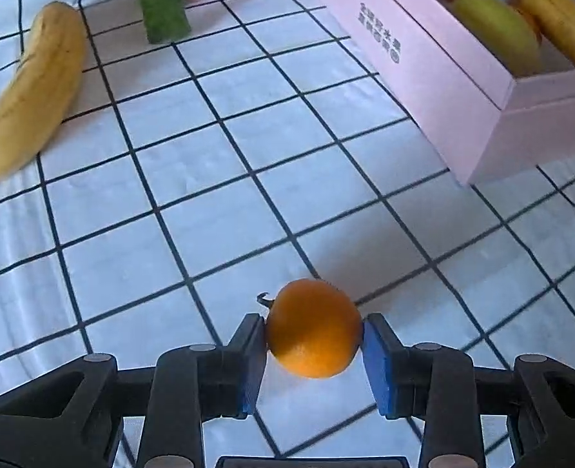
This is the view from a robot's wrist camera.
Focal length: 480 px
> Which is at less depth: the black-gridded white cloth at (x=116, y=237) or the spot at (x=200, y=141)?
the black-gridded white cloth at (x=116, y=237)
> Compare the depth of the spot at (x=100, y=219) and the spot at (x=156, y=44). Which is farther?
the spot at (x=156, y=44)
> Please determine how far apart the spot at (x=48, y=33) and the black-gridded white cloth at (x=116, y=237) are. (in centimeters)
12.9 cm
> For this image, is the spot at (x=64, y=112) less than 60 cm away from the camera? True or false?
true
> How far from the camera would you say the spot at (x=321, y=174) is (centimeters)?
22.5 cm
> How far off is the spot at (x=187, y=84) from whoever took this picture (centimeters)?
25.5 cm
> How far off is the spot at (x=48, y=33) from whoever took this picture (centimeters)?
22.8 cm
